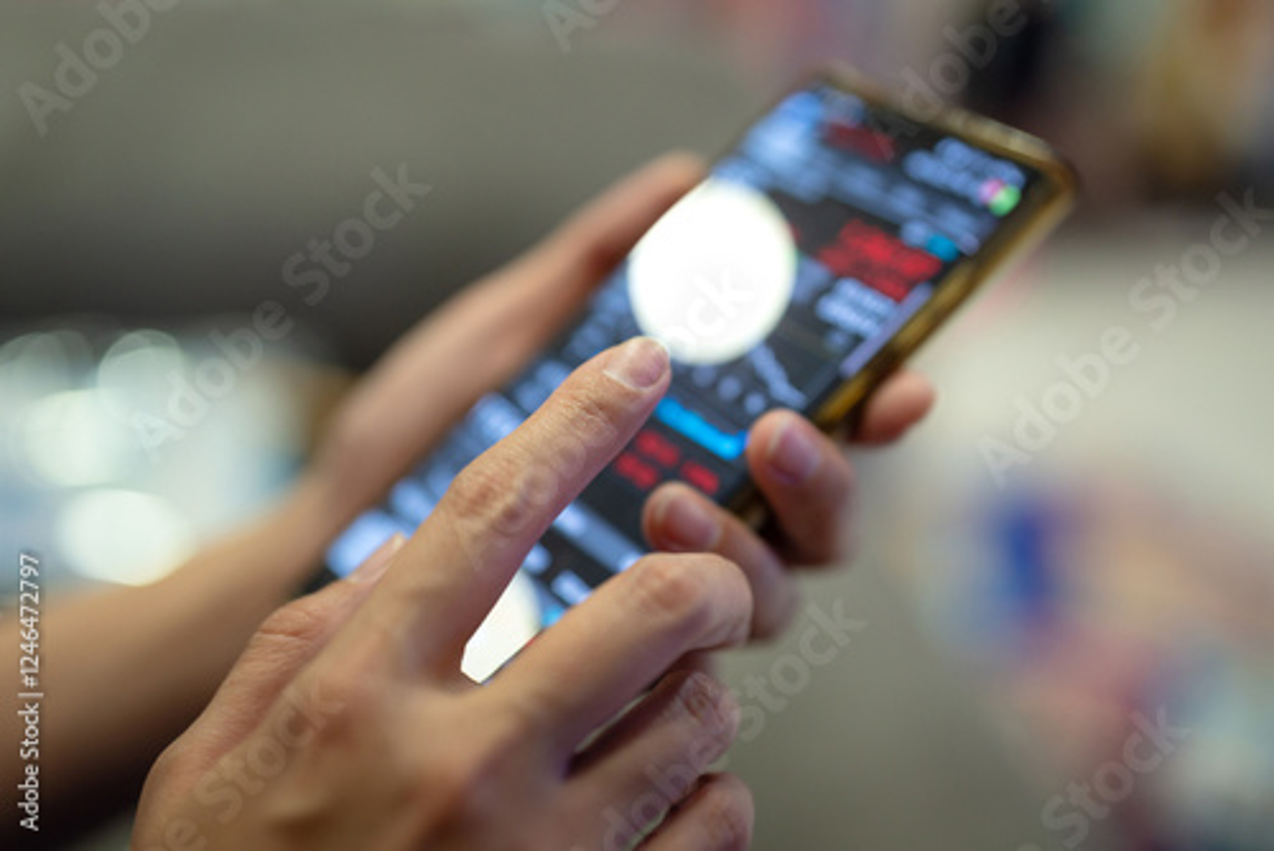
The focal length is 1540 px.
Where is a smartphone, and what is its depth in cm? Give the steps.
Position in the image: (758, 319)
Endpoints: (319, 579), (1002, 126)
Apparent size = √((1002 − 319)² + (579 − 126)²) = 820 px
Real size ≈ 14.0 cm
Depth = focal length × real size ÷ apparent size = 1540 × 14.0 ÷ 820 = 26.3 cm
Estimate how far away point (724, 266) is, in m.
0.274
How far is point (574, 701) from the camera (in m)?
0.192
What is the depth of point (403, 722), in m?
0.191
